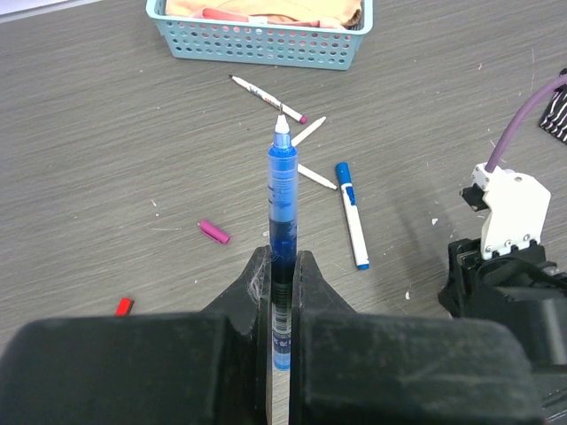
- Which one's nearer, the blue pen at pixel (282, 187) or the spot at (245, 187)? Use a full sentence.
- For the blue pen at pixel (282, 187) versus the spot at (245, 187), closer to the camera is the blue pen at pixel (282, 187).
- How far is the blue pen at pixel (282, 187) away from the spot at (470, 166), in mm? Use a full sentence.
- The distance separating the blue pen at pixel (282, 187) and the spot at (470, 166) is roughly 460mm.
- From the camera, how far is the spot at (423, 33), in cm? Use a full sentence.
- The spot at (423, 33) has a depth from the camera of 55.1cm.
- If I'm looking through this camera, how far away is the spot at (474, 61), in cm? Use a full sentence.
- The spot at (474, 61) sits 53.7cm from the camera.
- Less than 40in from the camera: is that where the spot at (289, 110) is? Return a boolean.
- True
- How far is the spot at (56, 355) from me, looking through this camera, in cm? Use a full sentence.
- From the viewpoint of this photo, the spot at (56, 355) is 3.3cm away.
